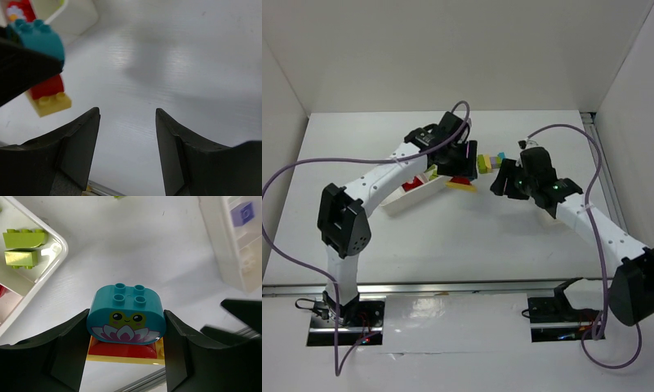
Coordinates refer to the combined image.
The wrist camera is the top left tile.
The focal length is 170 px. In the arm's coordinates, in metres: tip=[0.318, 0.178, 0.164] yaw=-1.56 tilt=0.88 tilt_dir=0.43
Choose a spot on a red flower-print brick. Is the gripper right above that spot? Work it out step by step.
Red flower-print brick: pixel (15, 10)
Spot straight below the gripper: (170, 94)
Error right in the image ≈ -0.278 m
Error up in the image ≈ 0.153 m
Image right, in the arm's axes = (cos(yaw), sin(yaw)) = (cos(-1.56), sin(-1.56)) = (0.011, -1.000)
Image up, in the arm's axes = (-sin(yaw), cos(yaw)) = (1.000, 0.011)
Move = error right × image right + error up × image up = -0.278 × (0.011, -1.000) + 0.153 × (1.000, 0.011) = (0.150, 0.280) m
New position = tip + move = (0.318, 0.178) + (0.150, 0.280) = (0.468, 0.458) m
Length of the move = √(0.150² + 0.280²) = 0.318 m
Lined up (within 0.02 m)? 0.318 ≥ 0.02, so no
